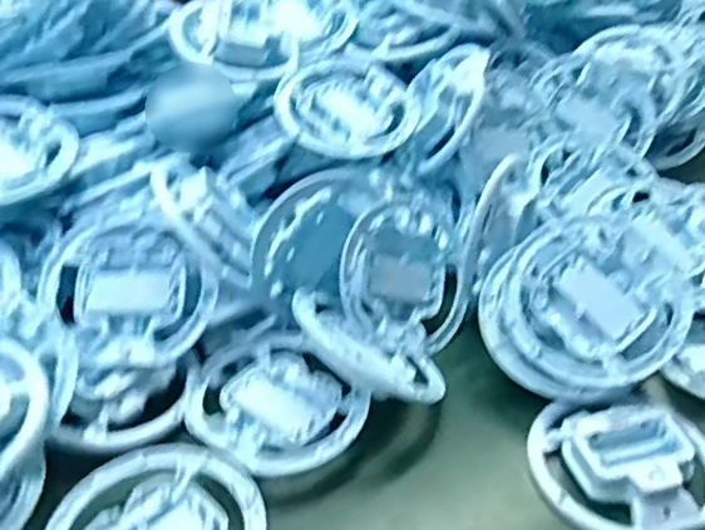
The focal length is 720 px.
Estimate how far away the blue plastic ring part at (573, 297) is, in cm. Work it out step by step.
Edge pixels: (477, 307), (694, 307)
Physical size: about 13.3 cm
Size in pixels = 694 - 477 = 217 px
Depth = focal length * physical size / size in pixels = 720 * 13.3 / 217 = 44.1 cm
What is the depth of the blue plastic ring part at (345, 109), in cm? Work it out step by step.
Edge pixels: (273, 109), (418, 109)
Physical size: about 11.1 cm
Size in pixels = 418 - 273 = 145 px
Depth = focal length * physical size / size in pixels = 720 * 11.1 / 145 = 55.1 cm
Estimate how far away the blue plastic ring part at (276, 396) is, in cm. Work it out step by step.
Edge pixels: (207, 359), (346, 449)
Physical size: about 9.7 cm
Size in pixels = sqrt((346 - 207)^2 + (449 - 359)^2) = 166 px
Depth = focal length * physical size / size in pixels = 720 * 9.7 / 166 = 42.1 cm
